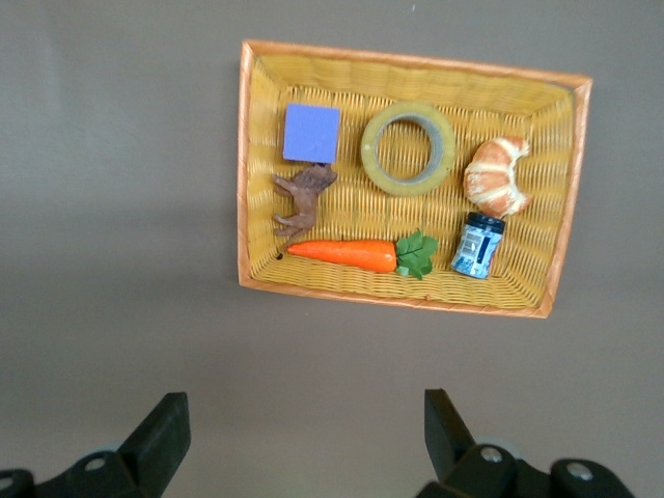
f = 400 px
(1) Which way, left or right, should you tell someone standing behind the camera and facing the same way to turn so the croissant is straight ahead? Format: JSON
Solution: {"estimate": "right"}
(2) To bring the tape within the gripper's grasp, should the gripper travel toward the camera image's left side? Format: JSON
Solution: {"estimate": "no"}
